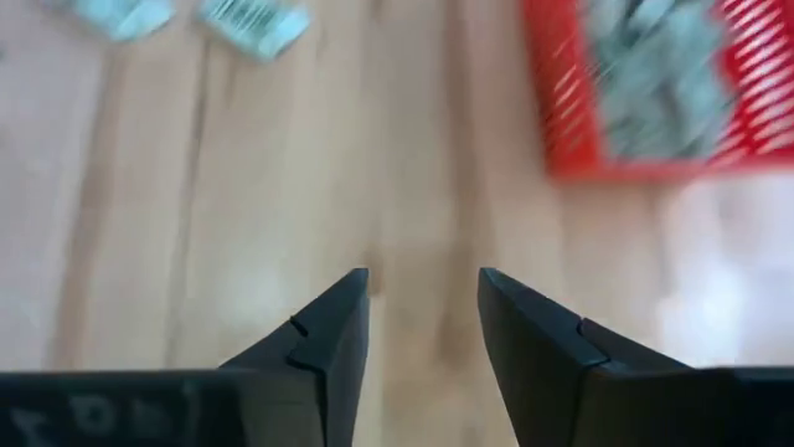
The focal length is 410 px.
the basket at (664,93) side relative to gripper (left/right): right
fingertip advance needed to reach the basket at (664,93) (millimeters): 99
Image up/down needed from the tool axis for the basket at (664,93): up
